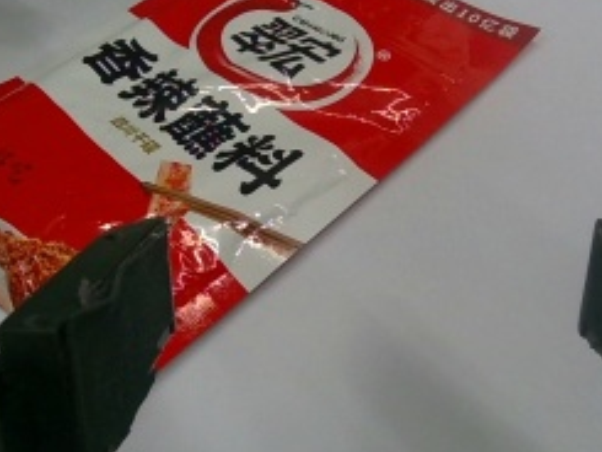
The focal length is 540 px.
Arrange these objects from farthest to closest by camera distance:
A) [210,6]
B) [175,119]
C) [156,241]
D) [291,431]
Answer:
[210,6], [175,119], [291,431], [156,241]

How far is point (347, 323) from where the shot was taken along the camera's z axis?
0.162 m

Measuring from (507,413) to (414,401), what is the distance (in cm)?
2.5

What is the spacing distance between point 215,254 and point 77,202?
0.048 m

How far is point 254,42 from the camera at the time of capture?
226 mm

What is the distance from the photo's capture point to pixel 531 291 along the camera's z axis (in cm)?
16.0

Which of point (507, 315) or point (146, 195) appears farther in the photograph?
point (146, 195)

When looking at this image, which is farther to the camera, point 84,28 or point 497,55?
point 84,28

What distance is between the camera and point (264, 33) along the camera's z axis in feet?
0.756

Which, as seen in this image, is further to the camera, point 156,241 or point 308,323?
point 308,323

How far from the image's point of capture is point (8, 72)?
24.6cm

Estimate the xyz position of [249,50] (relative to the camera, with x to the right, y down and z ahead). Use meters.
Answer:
(-0.021, -0.074, 0.224)

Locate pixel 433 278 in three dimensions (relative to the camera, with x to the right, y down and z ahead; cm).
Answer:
(4.2, 1.7, 16.6)

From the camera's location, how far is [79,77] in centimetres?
21.8

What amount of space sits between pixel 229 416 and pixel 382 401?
0.140ft

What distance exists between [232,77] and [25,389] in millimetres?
170

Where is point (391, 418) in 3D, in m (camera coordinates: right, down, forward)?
(0.025, 0.053, 0.145)

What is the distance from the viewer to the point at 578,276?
160 mm

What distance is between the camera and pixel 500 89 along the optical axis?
0.673ft

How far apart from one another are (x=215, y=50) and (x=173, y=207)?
0.286 ft

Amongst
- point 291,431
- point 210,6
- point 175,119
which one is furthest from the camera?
point 210,6

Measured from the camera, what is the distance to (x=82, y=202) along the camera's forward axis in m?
0.176

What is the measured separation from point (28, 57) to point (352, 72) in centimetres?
15.2
